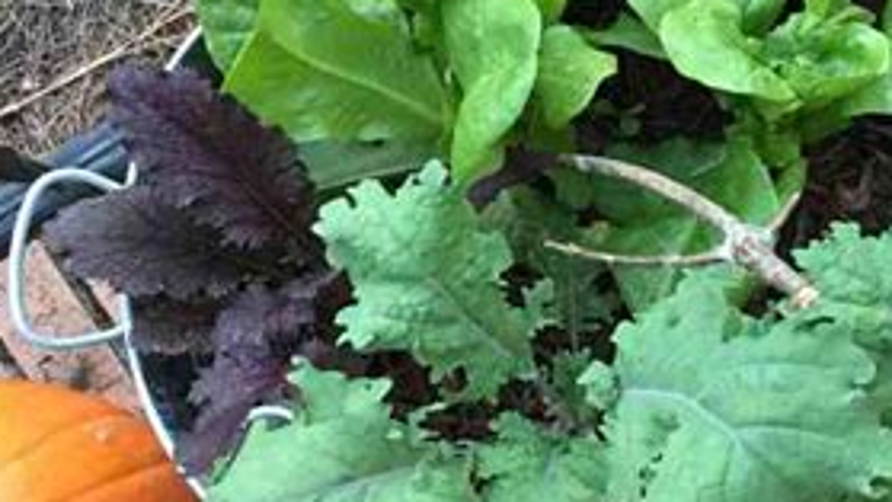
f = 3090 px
depth at the spot at pixel (305, 474) - 1.36 metres
viewer distance to the plant stem located at (711, 215) - 1.44 metres
the plant stem located at (711, 215)–the red-purple leaf located at (148, 247) distance - 0.27 metres
